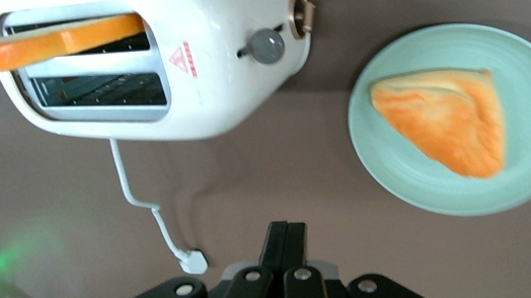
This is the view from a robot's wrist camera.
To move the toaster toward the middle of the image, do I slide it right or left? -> right
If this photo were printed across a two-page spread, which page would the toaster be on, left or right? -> left
